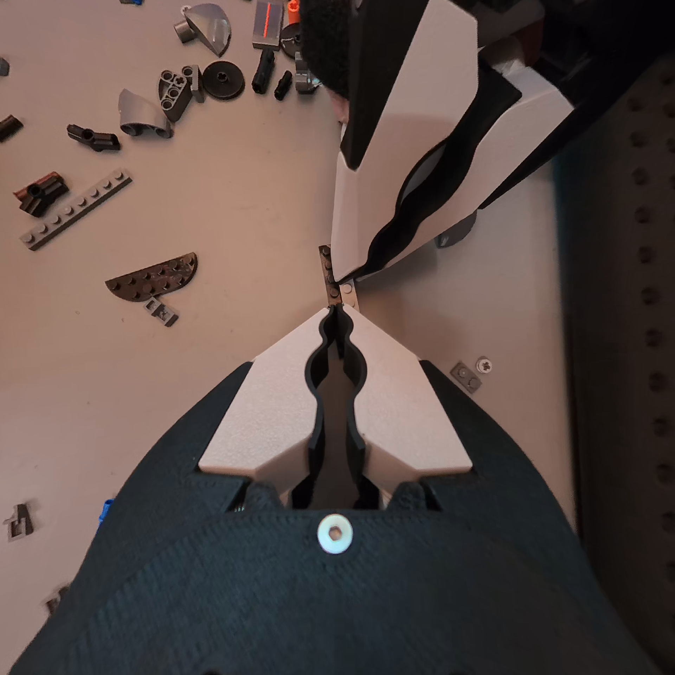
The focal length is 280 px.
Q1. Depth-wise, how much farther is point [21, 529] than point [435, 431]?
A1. 6.4 centimetres

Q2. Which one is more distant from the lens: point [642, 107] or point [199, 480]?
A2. point [642, 107]

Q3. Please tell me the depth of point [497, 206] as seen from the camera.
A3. 17.0 centimetres

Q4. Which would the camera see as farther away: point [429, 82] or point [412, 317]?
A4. point [412, 317]

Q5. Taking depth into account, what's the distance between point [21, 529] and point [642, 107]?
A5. 39.1 centimetres

